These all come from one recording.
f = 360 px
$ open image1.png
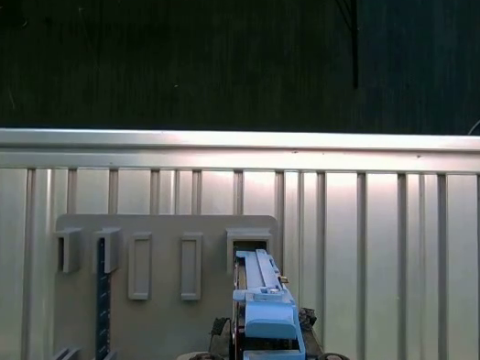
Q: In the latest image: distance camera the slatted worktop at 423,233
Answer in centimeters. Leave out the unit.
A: 35.0
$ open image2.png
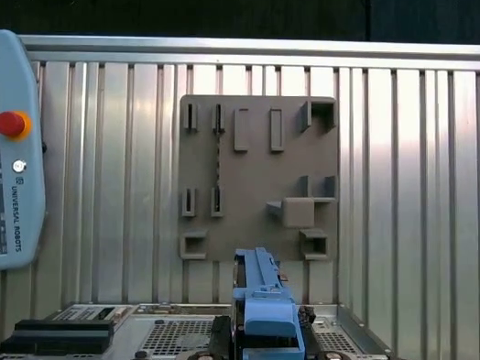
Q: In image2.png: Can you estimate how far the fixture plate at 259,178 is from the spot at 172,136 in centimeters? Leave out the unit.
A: 12.7
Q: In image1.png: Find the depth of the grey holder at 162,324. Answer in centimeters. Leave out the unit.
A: 33.0
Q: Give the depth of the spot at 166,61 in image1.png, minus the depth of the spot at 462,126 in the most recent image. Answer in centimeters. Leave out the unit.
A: 69.0
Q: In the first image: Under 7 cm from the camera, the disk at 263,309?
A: no
